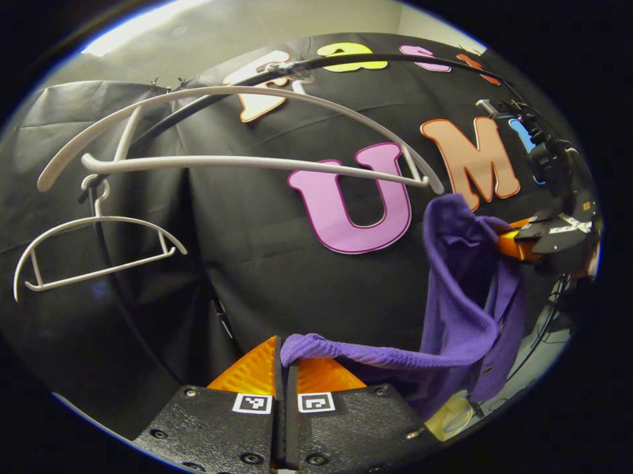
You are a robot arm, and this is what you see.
Input: Of the two, point <194, 236> and point <106, 217>, which is closest to the camera? Answer in a sentence.
Output: Of point <194, 236> and point <106, 217>, the one in front from the camera's view is point <106, 217>.
Input: Distance of point <167, 125> from the lens? Answer in a sentence.
Output: Point <167, 125> lies at roughly 177mm from the camera.
Input: Tell me how far into the scene point <380, 226> sits, measured from the camera. Answer in a sentence.
Output: Looking through the camera, point <380, 226> is about 512mm away.
Input: For this image, is point <433, 106> less than 800mm away from the camera?
Output: yes
